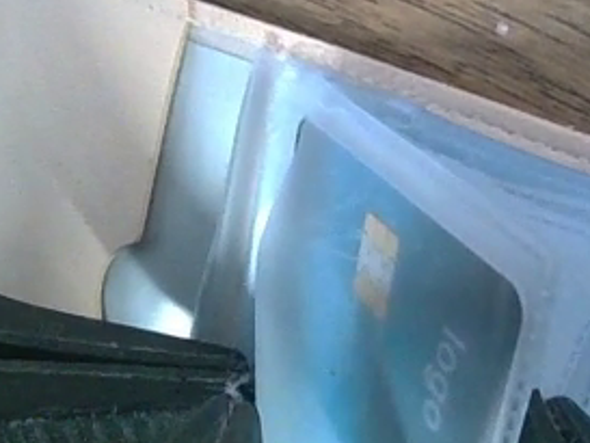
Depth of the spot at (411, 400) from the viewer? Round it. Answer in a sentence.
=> The camera is 4 in from the spot at (411, 400).
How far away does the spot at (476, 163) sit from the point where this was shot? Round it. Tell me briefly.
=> Close to 4 in.
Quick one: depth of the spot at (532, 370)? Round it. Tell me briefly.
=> Depth: 4 in.
